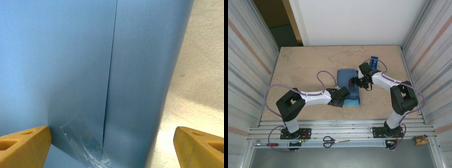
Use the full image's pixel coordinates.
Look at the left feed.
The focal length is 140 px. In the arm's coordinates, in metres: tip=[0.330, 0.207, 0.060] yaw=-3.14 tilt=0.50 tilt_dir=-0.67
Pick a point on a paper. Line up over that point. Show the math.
Paper: at (56, 63)
Where the gripper would land: (112, 133)
Offset right in the image ~ -0.033 m
Offset up in the image ~ 0.047 m
Image right, in the arm's axes = (cos(yaw), sin(yaw)) = (cos(-3.14), sin(-3.14)) = (-1.000, -0.002)
Image up, in the arm's axes = (-sin(yaw), cos(yaw)) = (0.002, -1.000)
Move = offset right * image right + offset up * image up = -0.033 * (-1.000, -0.002) + 0.047 * (0.002, -1.000) = (0.033, -0.047) m
Target = tip + move = (0.330, 0.207) + (0.033, -0.047) = (0.363, 0.160) m
Length of the move = sqrt(0.033**2 + (-0.047)**2) = 0.057 m
Lined up to begin with (within 0.02 m)? 0.057 >= 0.02, so no
